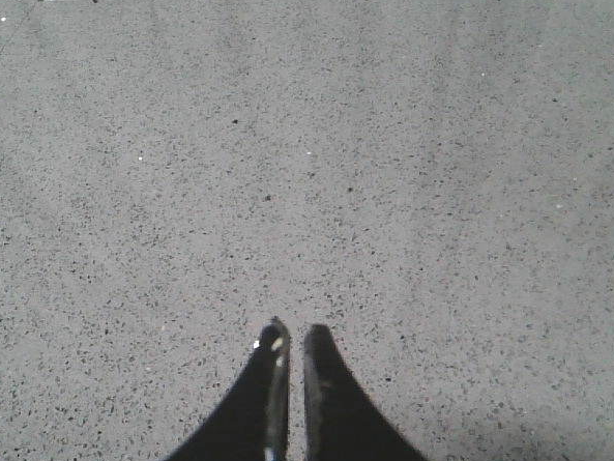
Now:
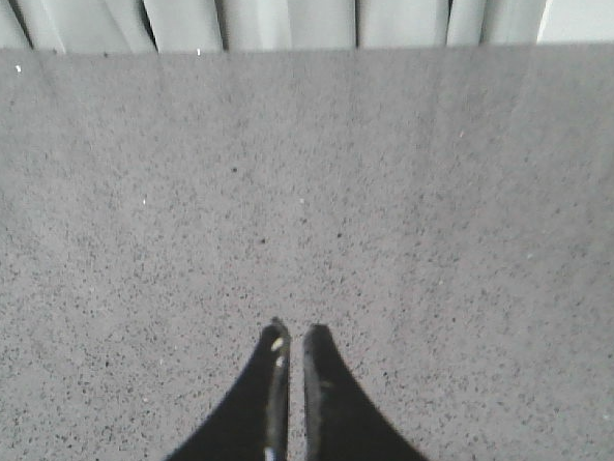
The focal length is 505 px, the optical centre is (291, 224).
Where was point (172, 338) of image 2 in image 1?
[174, 303]
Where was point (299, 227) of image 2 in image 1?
[307, 182]
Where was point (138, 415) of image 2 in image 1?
[140, 385]
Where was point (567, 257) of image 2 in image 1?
[601, 206]
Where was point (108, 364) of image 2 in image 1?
[107, 331]
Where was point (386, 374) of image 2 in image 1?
[403, 337]
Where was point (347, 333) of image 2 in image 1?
[360, 294]
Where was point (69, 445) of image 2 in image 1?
[70, 418]
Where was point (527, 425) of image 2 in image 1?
[557, 389]
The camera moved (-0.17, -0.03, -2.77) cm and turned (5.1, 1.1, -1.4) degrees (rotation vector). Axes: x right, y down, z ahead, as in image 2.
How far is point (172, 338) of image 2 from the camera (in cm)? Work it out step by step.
Match in image 1: (174, 303)
Lens distortion: small
With the camera's turn undone = (174, 303) rotated by (-5.1, -1.1, 1.4) degrees = (159, 347)
Parallax in x = 159 - 172 = -13 px
Pixels from centre = 159 - 291 = -132 px
Depth = (focal length * move right - pixels from centre * move ahead) / parallax = (505 * (-0.17) - (-132) * (-2.77)) / (-13) = (-85.85 - 365.64) / (-13) = -451.49 / (-13) = 34.7 cm
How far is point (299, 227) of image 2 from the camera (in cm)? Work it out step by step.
Match in image 1: (307, 182)
Lens distortion: small
With the camera's turn undone = (307, 182) rotated by (-5.1, -1.1, 1.4) degrees = (298, 227)
Parallax in x = 298 - 299 = -1 px, too small to triangulate
Depth ≈ 40.3 cm
